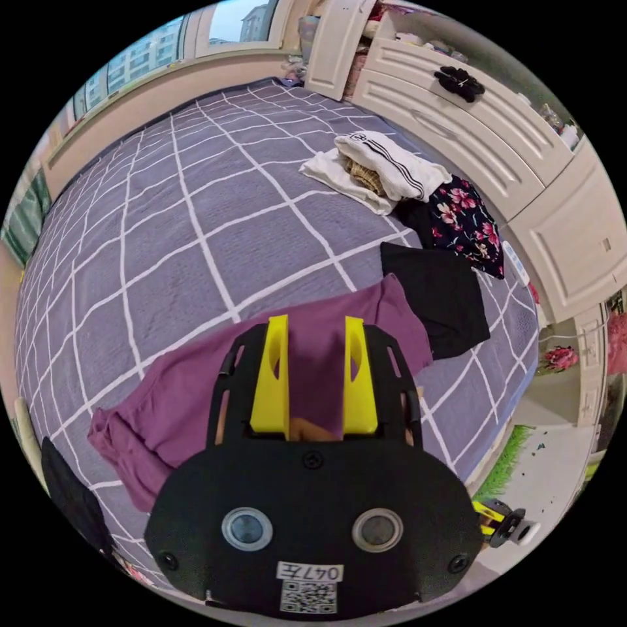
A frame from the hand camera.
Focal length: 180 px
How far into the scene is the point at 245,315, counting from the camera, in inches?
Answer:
About 10.2 in.
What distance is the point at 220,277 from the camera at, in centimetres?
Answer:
About 26.9 cm.
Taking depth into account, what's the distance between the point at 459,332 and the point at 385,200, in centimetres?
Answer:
About 32.2 cm.
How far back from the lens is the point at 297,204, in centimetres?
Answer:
About 32.9 cm.
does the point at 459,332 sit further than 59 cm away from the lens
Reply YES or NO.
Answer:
NO.
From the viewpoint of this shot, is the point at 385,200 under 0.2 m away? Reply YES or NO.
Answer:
NO.
